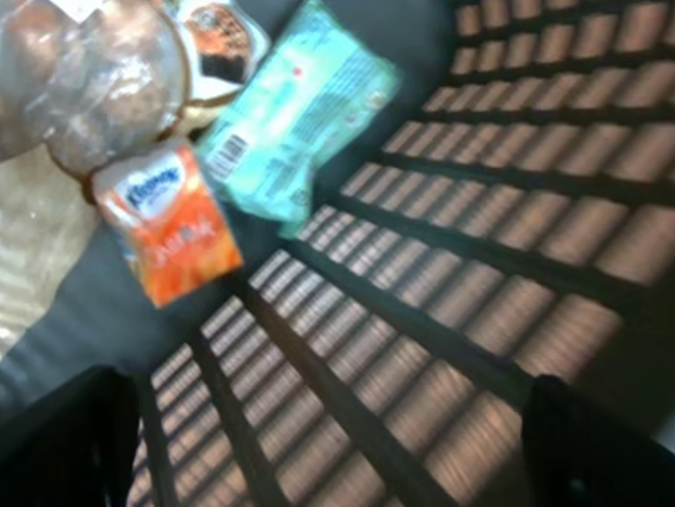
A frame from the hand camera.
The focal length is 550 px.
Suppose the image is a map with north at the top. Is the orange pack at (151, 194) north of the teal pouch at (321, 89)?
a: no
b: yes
a: no
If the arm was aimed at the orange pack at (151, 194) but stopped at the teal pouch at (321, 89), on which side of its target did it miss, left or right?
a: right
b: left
a: right
